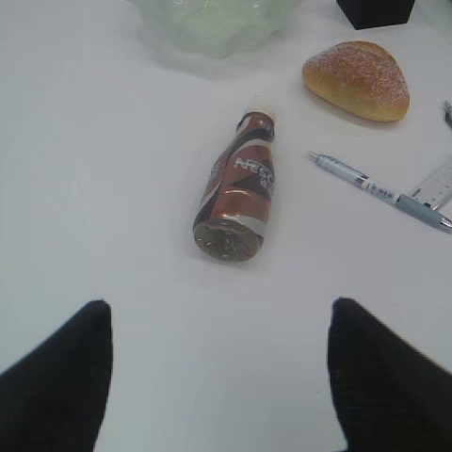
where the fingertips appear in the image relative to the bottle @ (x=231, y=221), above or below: below
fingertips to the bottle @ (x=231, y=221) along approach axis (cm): 22.4
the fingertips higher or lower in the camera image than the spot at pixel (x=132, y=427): higher
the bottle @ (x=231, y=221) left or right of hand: right
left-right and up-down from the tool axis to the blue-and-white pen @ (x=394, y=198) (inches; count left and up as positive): (-6.4, -2.7)
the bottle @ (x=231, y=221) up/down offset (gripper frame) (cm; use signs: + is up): -6.1
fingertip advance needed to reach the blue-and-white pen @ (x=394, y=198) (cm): 30.0
